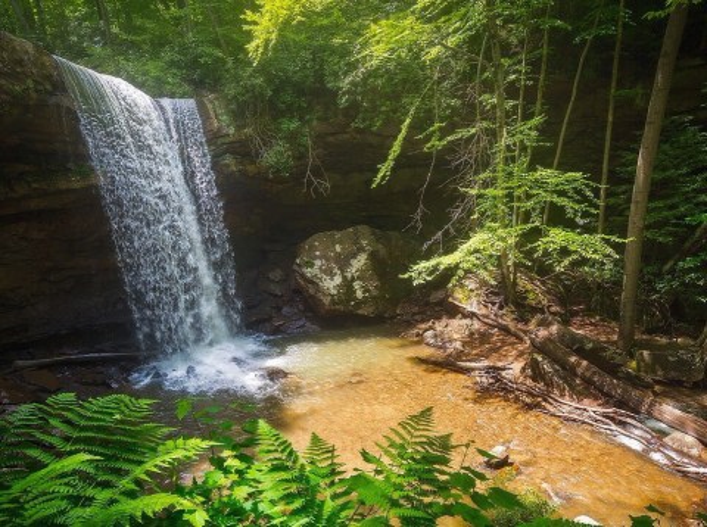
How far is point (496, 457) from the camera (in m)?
4.830
